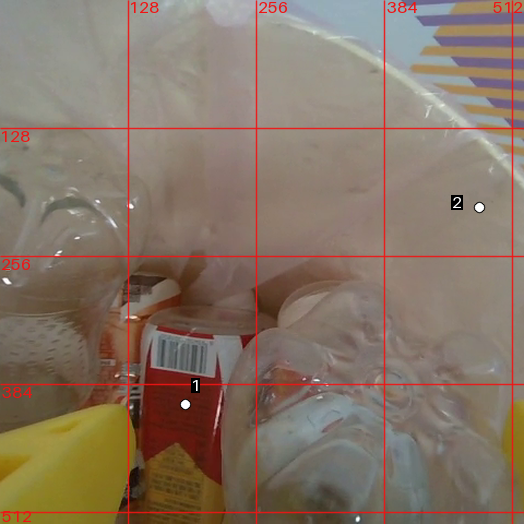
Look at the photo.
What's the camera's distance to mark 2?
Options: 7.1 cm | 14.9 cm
14.9 cm
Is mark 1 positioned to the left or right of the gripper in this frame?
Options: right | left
left
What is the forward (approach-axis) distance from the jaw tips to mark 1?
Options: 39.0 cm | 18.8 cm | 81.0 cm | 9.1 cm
9.1 cm
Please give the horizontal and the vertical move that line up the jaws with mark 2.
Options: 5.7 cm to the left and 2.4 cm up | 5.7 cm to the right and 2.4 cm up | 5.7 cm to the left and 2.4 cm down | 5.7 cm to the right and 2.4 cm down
5.7 cm to the right and 2.4 cm up
